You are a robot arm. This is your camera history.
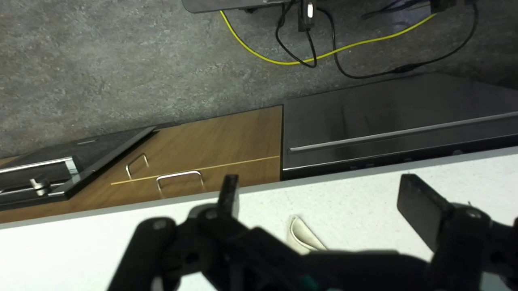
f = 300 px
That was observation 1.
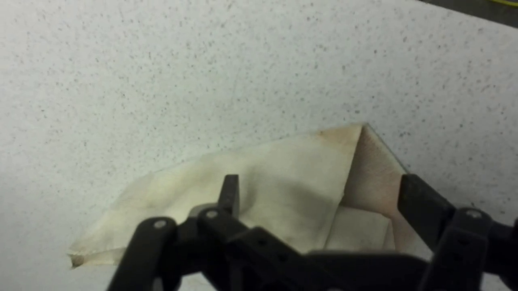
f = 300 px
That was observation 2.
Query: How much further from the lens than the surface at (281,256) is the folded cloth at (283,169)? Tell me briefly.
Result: About 4.9 in.
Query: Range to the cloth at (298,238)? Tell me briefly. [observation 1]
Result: That's 22.2 in.
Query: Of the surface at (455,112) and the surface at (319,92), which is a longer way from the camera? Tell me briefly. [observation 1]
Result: The surface at (319,92) lies farther out.
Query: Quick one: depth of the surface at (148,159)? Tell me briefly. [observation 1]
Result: About 37.6 in from the camera.
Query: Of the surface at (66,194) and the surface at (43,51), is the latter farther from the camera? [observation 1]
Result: yes
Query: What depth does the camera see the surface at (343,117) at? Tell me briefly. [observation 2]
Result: About 7.7 in.
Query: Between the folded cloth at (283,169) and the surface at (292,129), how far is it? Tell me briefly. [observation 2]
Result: Somewhere around 1.2 in.
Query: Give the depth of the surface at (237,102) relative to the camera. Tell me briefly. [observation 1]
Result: Roughly 56.6 in.
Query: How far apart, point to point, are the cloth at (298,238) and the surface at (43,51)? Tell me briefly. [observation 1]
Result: roughly 62.8 in
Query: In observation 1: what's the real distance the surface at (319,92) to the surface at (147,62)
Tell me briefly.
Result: Straight line: 32.7 in.
